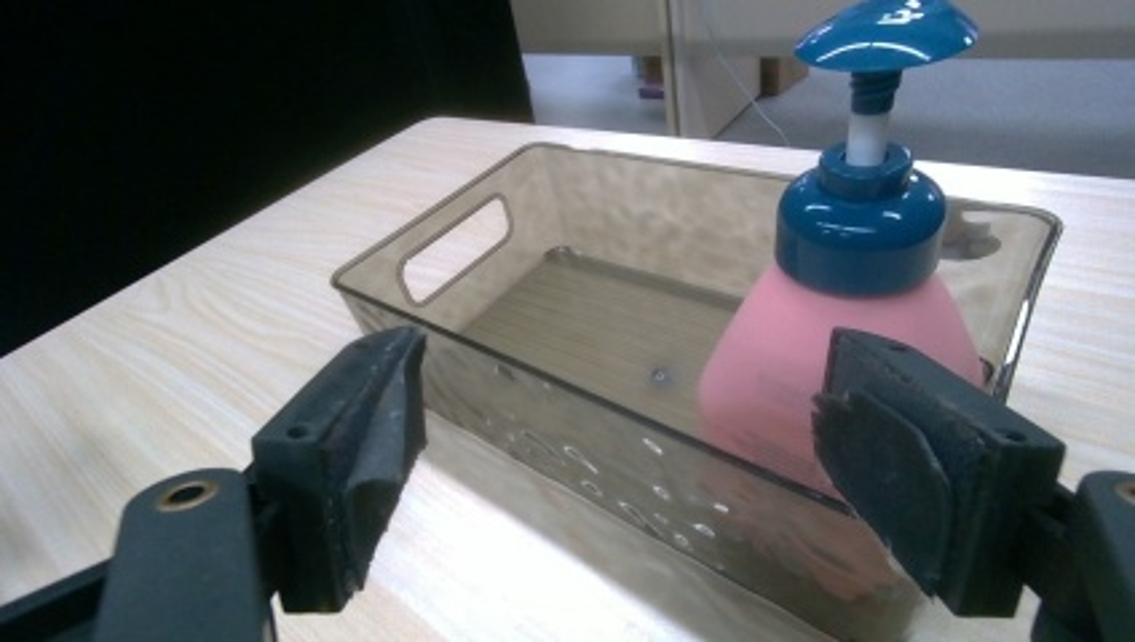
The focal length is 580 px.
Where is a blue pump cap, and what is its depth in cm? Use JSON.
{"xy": [860, 220], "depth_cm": 13.0}
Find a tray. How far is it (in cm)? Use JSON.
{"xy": [574, 274], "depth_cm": 37.1}
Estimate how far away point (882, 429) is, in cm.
8.1
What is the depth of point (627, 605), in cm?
20.9
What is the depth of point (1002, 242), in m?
0.22
